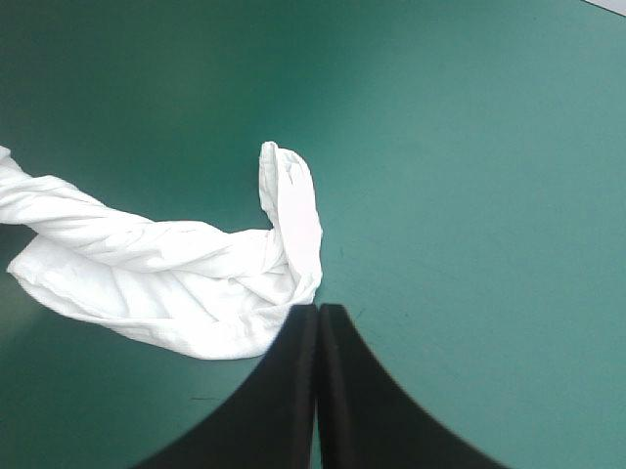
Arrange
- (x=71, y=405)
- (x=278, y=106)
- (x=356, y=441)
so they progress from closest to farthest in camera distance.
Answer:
(x=356, y=441), (x=71, y=405), (x=278, y=106)

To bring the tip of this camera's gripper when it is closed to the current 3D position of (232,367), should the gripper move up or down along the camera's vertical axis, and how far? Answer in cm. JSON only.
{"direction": "down", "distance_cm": 9.3}

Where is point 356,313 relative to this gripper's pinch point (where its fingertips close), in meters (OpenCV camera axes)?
(0.036, 0.053, 0.281)

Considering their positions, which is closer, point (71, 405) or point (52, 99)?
point (71, 405)

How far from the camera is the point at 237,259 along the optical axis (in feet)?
1.358

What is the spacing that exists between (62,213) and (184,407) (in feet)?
0.665

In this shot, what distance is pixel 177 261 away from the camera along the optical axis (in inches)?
16.37

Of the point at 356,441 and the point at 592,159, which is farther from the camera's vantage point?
the point at 592,159

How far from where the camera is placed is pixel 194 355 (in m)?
0.392

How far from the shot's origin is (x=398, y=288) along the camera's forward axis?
40.9 cm

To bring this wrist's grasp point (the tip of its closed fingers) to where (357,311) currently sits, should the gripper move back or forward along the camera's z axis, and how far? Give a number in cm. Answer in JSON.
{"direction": "forward", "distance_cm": 28.1}

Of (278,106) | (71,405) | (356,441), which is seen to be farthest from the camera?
(278,106)

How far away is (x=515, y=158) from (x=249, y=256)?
0.845 ft

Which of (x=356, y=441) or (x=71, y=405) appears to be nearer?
(x=356, y=441)

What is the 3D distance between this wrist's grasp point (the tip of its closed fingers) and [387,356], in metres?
0.288

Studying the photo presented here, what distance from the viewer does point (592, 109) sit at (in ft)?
1.507

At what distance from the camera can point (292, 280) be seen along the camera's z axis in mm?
399

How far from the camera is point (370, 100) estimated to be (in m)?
0.471

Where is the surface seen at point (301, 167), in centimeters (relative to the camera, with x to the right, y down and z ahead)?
(-0.9, -4.0, 43.4)

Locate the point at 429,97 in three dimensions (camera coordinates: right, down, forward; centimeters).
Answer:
(11.4, -11.1, 47.0)

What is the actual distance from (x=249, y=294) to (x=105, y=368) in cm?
12.7

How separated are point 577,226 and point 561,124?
10.0 cm

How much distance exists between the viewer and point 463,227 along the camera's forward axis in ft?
1.397

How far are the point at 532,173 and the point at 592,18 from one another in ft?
0.627

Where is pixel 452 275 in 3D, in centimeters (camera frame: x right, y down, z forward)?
(11.9, 5.4, 41.2)

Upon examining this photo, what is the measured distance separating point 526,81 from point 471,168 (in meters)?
0.110

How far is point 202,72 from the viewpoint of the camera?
485 mm
